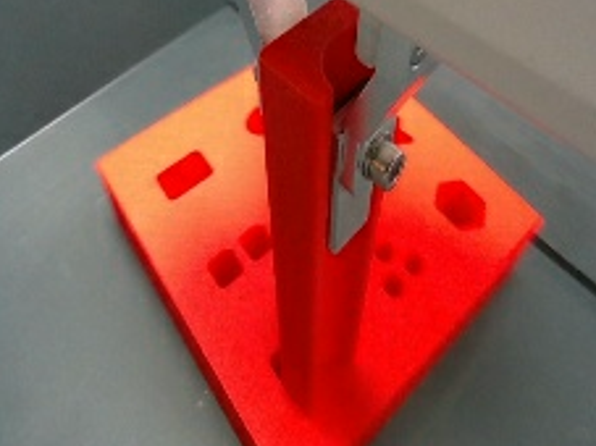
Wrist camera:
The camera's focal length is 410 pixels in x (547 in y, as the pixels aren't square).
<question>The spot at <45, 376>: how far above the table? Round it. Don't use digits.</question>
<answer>zero centimetres</answer>
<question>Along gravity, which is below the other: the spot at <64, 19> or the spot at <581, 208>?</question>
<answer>the spot at <581, 208></answer>
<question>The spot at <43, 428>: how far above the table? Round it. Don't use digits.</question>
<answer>zero centimetres</answer>
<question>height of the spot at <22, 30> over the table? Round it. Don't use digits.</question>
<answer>six centimetres</answer>
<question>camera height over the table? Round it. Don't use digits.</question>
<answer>twenty-six centimetres</answer>
